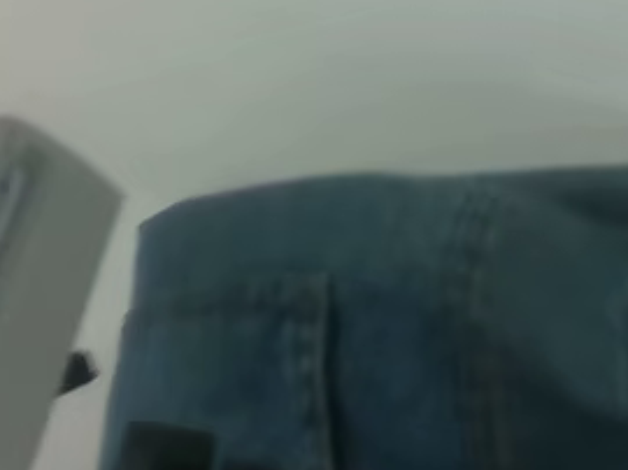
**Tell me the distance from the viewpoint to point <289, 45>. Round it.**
19 in, roughly.

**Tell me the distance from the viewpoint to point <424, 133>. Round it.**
17 in, roughly.

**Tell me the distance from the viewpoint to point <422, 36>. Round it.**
18 in, roughly.

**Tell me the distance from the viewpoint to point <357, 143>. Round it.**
18 in, roughly.

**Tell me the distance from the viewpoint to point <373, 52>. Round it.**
18 in, roughly.

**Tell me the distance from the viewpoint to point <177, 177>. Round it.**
20 in, roughly.

